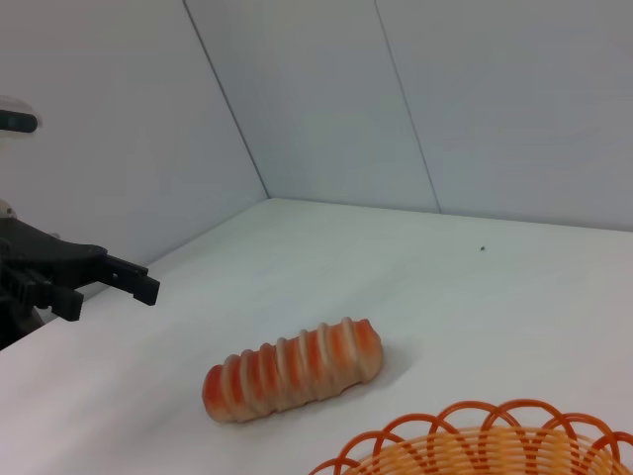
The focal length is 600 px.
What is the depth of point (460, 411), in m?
0.39
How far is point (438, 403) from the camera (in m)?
0.41
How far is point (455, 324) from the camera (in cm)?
48.5
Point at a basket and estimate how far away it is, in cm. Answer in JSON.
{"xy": [487, 449], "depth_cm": 31.9}
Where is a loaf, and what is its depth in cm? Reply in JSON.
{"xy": [311, 366], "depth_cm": 44.4}
